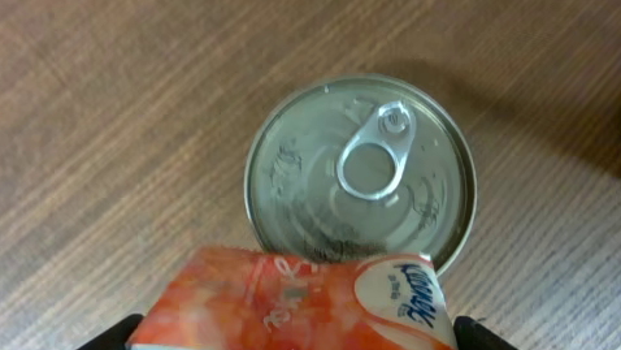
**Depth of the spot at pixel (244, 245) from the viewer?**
Depth: 17.3 centimetres.

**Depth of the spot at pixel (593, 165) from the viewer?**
Depth: 17.5 centimetres.

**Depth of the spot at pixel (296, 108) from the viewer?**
Depth: 16.5 centimetres.

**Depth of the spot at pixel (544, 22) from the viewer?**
Depth: 18.8 centimetres.

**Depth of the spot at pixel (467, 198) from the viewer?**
Depth: 16.4 centimetres.

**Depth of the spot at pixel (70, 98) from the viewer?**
Depth: 18.6 centimetres.

